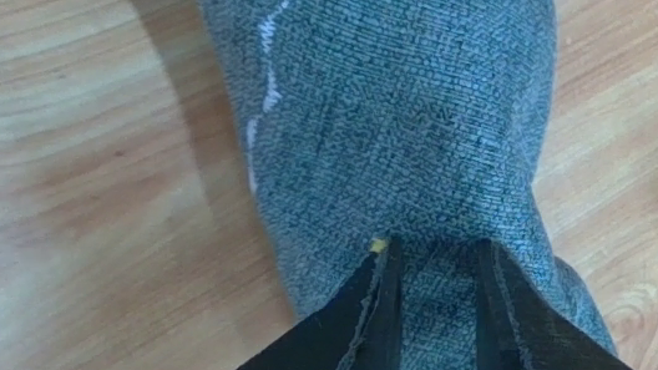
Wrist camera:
Is the point at (456, 198) more distant from the camera than 200 millimetres?
Answer:
No
Which sits closer to the camera, the point at (506, 23) or the point at (28, 189), in this frame?
Answer:
The point at (506, 23)
What is the depth value of the point at (314, 343)?
Answer:
98 millimetres
What is the true 3D distance from the point at (499, 298) to the point at (102, 332)?
Answer:
97 millimetres
